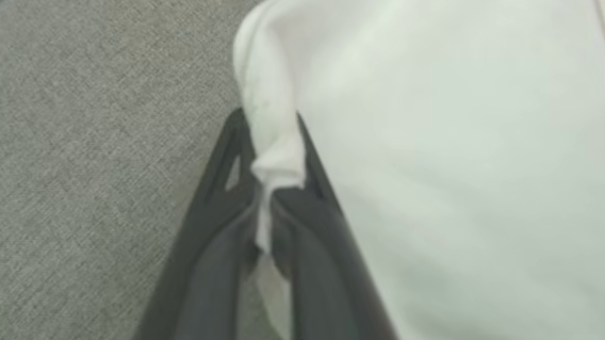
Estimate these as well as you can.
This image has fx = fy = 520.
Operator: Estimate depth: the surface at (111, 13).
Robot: About 180 mm.
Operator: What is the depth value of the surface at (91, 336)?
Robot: About 161 mm.
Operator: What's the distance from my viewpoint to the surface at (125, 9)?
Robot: About 179 mm.
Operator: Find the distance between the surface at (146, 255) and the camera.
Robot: About 163 mm.
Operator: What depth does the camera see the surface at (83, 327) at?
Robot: About 162 mm.
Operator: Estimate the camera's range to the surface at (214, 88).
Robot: About 169 mm.
